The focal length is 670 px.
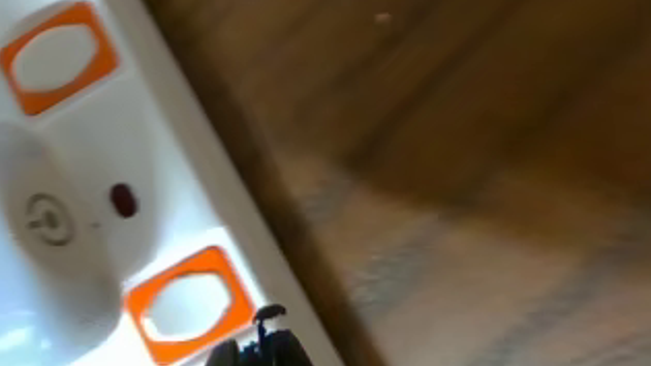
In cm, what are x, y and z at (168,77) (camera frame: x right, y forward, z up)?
(-3.2, 13.4, 2.2)

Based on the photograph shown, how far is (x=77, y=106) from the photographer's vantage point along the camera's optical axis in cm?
12.5

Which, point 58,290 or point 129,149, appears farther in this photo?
point 129,149

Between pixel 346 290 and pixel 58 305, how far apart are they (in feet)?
0.20

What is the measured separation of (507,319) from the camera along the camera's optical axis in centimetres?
13.1

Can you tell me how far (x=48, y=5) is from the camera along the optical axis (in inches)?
4.90

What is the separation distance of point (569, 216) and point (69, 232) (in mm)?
86

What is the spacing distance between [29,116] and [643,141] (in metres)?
0.11

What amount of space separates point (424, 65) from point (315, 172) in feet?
0.10

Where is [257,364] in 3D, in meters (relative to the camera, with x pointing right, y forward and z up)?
(-0.009, 0.086, -0.023)

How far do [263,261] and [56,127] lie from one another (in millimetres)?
48

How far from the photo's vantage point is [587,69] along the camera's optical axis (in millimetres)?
120

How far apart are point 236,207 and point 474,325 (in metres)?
0.05

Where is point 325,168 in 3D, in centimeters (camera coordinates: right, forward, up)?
(0.0, 13.7, 0.3)

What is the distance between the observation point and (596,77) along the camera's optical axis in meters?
0.12

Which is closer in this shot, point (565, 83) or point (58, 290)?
point (58, 290)

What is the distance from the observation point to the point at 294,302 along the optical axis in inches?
5.32

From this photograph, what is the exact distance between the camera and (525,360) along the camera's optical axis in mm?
131

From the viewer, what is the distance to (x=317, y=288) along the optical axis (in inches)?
5.55

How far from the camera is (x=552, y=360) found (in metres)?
0.13
